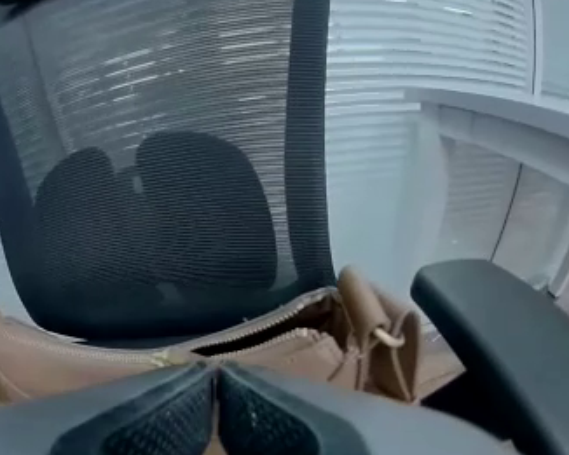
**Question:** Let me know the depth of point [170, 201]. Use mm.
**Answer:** Roughly 276 millimeters from the viewpoint.

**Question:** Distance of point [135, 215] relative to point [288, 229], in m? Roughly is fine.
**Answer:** About 0.18 meters, straight-line.

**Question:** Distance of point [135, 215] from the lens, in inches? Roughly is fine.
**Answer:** It's roughly 11 inches from the lens.

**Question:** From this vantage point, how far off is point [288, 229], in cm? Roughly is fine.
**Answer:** It's 30 centimeters away.

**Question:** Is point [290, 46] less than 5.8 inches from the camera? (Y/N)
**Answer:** N

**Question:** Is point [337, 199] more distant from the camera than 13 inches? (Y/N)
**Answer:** Y

